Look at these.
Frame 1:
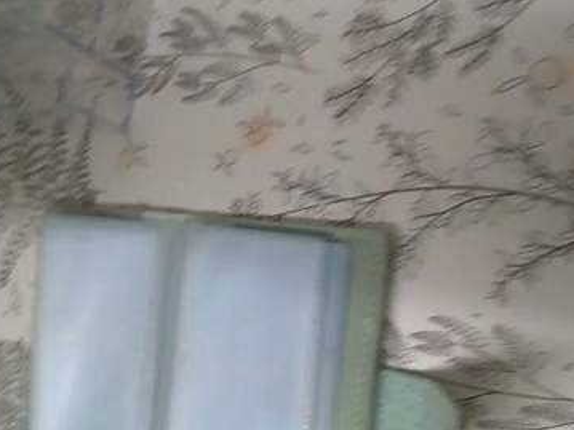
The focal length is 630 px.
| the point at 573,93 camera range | 16.3 centimeters |
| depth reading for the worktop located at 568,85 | 16.4 centimeters |
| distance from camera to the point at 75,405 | 24.7 centimeters |
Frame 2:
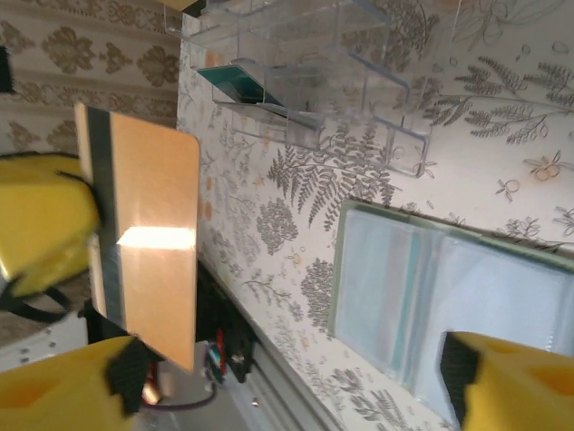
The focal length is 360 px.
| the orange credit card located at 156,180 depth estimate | 10.1 centimeters |
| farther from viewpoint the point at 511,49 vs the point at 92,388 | the point at 511,49 |
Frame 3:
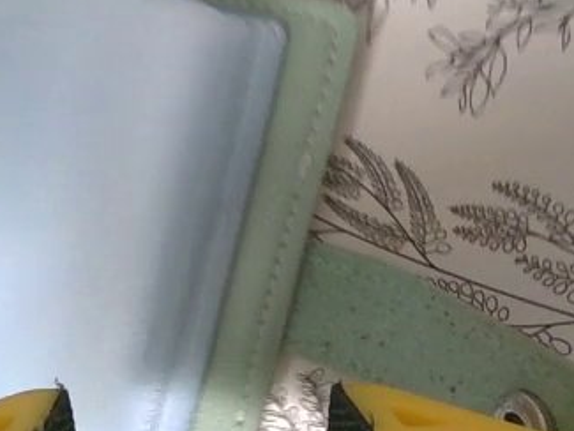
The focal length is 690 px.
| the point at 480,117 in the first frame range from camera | 17.7 centimeters |
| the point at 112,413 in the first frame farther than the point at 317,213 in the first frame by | 3.3 centimeters |
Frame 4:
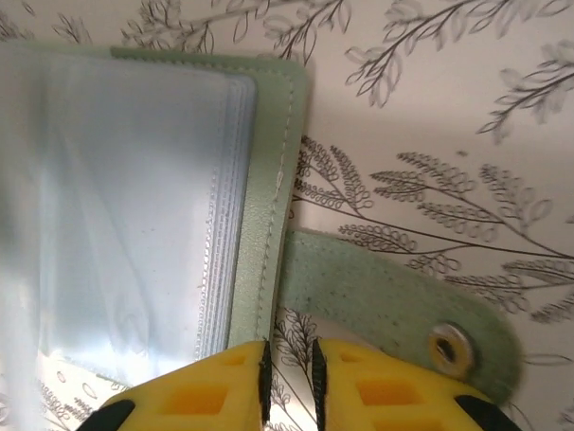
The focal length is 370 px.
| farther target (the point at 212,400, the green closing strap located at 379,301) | the green closing strap located at 379,301 |
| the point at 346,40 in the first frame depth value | 20.3 centimeters |
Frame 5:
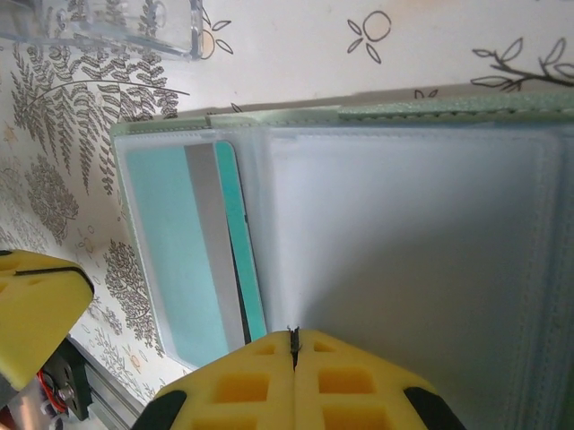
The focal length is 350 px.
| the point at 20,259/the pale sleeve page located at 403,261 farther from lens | the point at 20,259 |
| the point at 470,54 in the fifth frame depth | 6.2 centimeters |
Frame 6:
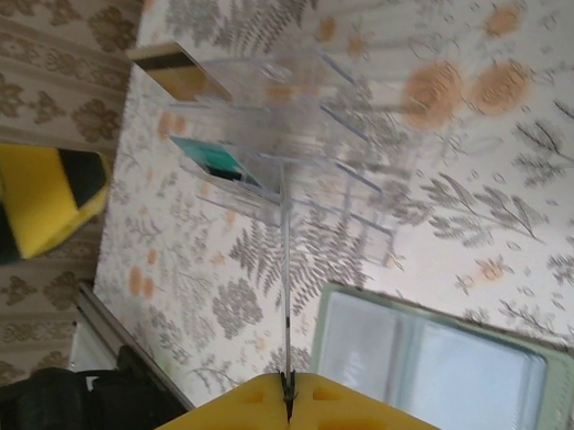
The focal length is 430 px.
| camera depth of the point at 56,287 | 68.5 centimeters |
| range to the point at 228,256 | 40.2 centimeters |
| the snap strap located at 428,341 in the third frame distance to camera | 12.5 centimeters |
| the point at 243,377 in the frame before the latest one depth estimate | 7.1 centimeters |
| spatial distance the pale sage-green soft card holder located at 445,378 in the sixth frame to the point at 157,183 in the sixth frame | 40.9 centimeters |
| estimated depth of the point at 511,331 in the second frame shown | 15.7 centimeters |
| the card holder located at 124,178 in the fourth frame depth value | 10.7 centimeters |
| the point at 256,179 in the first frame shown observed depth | 21.7 centimeters |
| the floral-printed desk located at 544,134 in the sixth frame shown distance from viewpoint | 21.4 centimeters |
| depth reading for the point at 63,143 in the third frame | 12.8 centimeters |
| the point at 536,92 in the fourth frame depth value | 7.7 centimeters |
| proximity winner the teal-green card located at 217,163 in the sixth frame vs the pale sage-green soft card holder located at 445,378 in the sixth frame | the pale sage-green soft card holder |
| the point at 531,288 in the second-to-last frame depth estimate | 6.5 centimeters |
